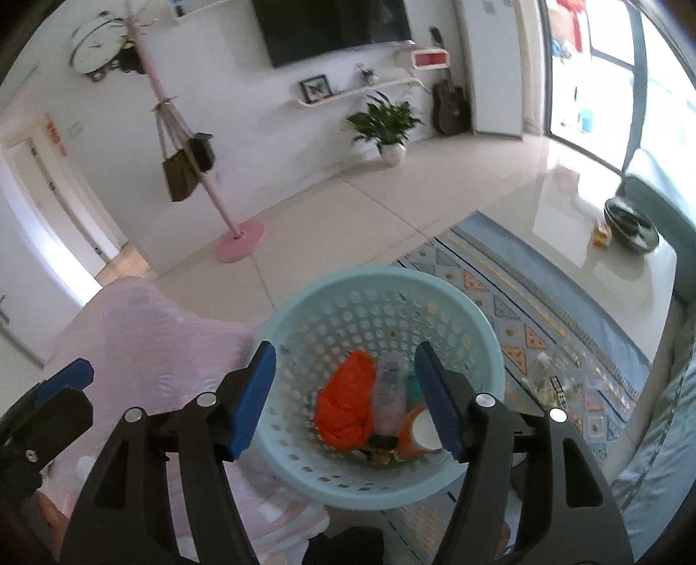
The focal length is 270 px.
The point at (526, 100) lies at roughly 1.52 m from the camera.
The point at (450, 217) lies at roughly 1.29 m from the camera.
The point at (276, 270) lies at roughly 1.31 m from the camera.
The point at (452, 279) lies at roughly 0.59 m from the camera.
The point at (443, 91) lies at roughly 1.63 m from the camera.
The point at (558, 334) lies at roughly 0.43 m from the camera.
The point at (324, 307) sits 0.34 m from the camera.
